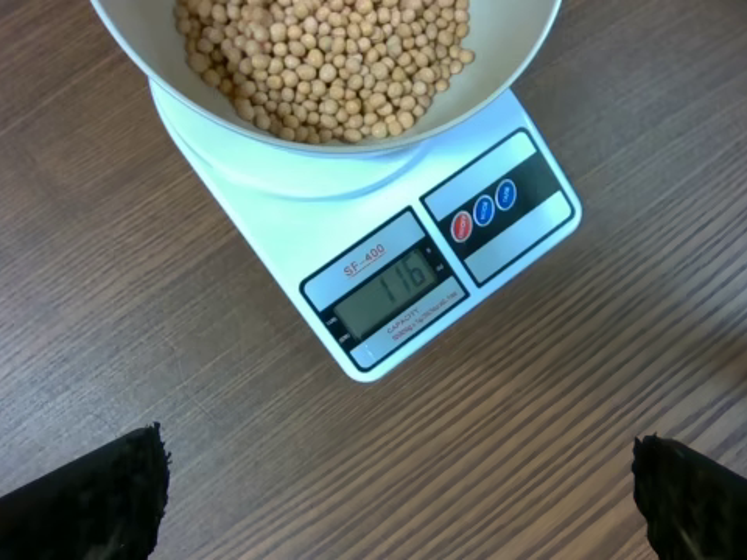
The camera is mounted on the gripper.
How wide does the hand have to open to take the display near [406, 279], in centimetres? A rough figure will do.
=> Roughly 2 cm.
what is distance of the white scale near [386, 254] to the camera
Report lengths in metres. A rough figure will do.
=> About 0.25 m.
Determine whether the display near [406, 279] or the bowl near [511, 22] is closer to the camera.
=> Pretty sure it's the bowl.
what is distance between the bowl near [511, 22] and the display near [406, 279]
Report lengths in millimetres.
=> Roughly 124 mm in a straight line.
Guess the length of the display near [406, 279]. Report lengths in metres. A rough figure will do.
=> It's about 0.05 m long.
